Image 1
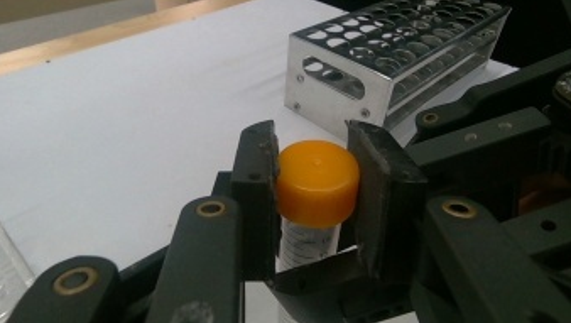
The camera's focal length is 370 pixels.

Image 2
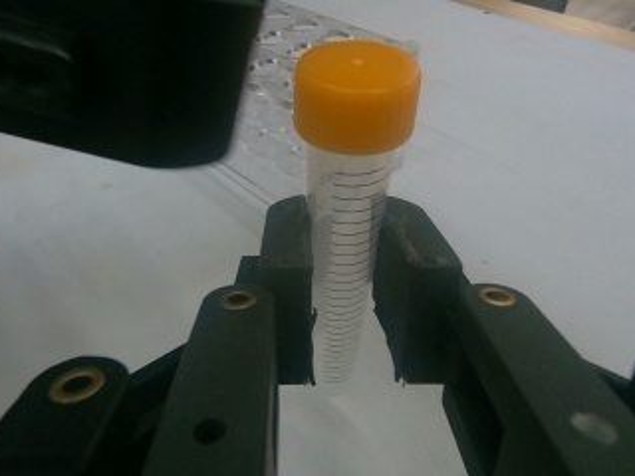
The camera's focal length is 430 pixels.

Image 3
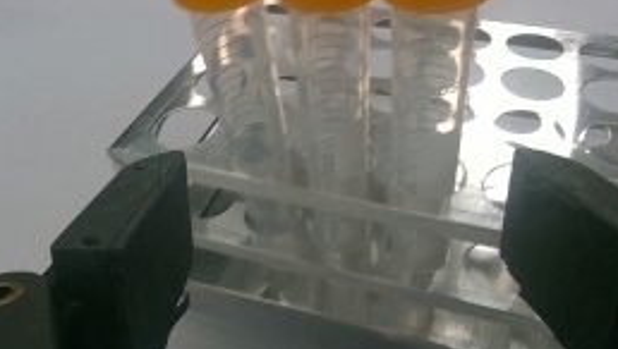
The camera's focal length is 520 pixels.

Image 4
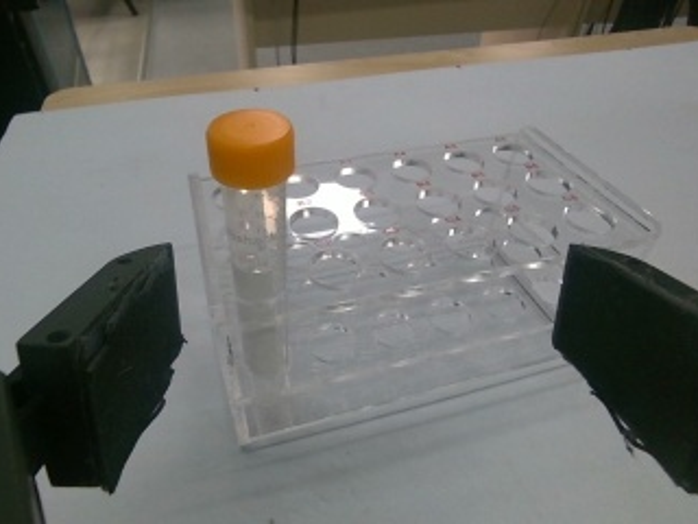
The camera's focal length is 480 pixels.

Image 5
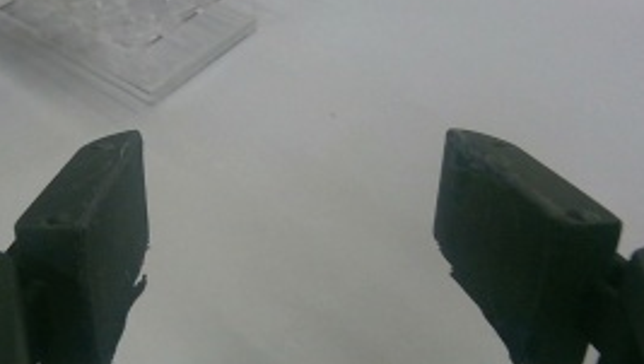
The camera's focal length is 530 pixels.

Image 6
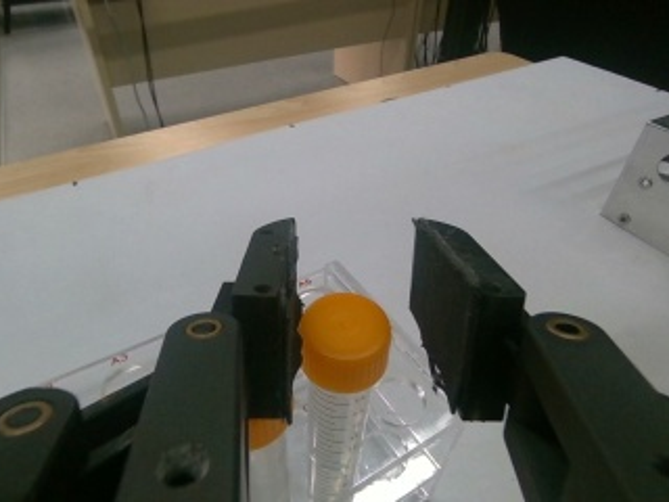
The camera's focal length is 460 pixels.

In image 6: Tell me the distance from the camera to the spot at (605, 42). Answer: roughly 117.1cm
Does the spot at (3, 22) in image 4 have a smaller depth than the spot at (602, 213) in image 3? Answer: nope
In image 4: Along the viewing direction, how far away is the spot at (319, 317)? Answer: roughly 14.8cm
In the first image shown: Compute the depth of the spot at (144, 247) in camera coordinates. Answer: roughly 23.1cm
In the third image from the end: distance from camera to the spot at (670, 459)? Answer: roughly 7.6cm
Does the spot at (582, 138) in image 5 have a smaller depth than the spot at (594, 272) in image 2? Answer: nope
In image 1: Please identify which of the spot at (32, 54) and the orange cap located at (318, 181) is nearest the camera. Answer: the orange cap located at (318, 181)
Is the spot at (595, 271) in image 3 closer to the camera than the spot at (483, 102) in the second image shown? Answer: yep
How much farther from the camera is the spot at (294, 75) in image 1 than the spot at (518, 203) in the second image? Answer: 9.5cm
